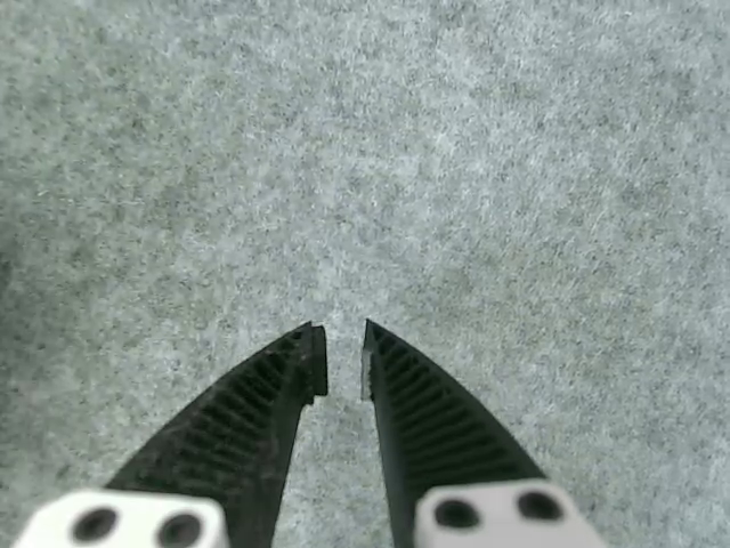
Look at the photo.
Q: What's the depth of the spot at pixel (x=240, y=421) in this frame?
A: 97mm from the camera.
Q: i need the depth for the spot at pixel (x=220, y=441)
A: Around 92mm.
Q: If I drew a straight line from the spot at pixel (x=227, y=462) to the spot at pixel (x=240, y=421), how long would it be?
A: They're about 10mm apart.
